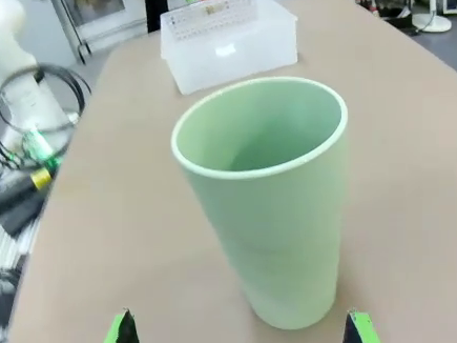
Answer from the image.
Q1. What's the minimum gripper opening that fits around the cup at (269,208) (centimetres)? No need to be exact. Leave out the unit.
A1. 7

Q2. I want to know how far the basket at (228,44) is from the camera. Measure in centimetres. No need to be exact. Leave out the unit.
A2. 51

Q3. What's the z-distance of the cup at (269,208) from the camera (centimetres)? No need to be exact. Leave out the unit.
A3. 17

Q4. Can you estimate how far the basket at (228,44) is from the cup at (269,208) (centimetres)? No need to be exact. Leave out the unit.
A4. 42

